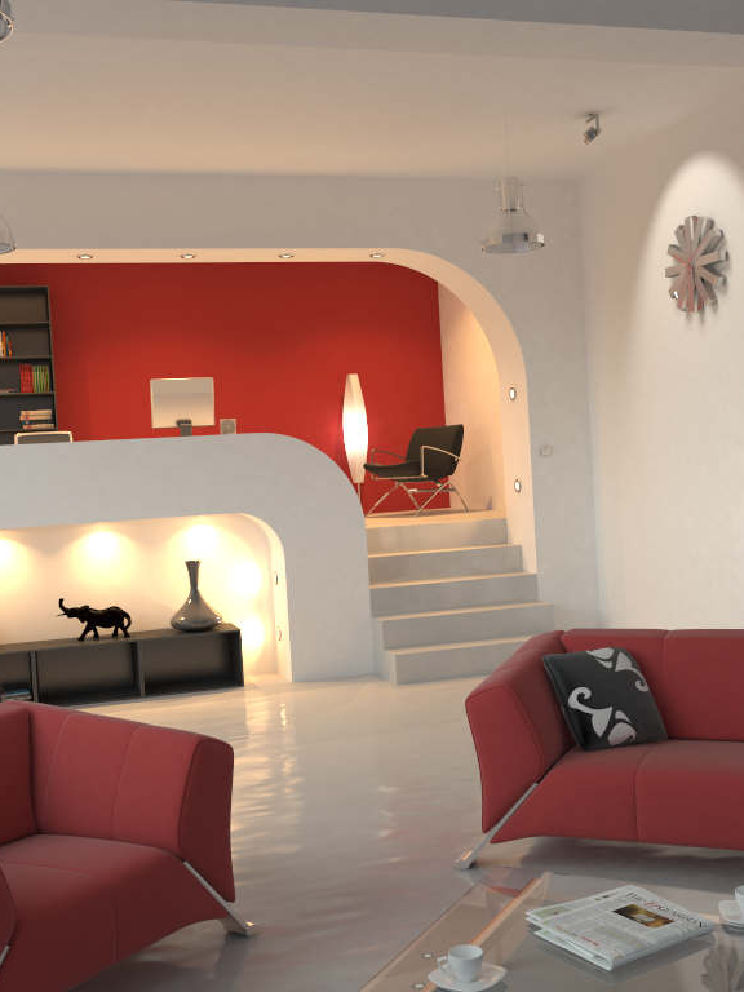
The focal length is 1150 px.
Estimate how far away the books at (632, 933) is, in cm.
281.7
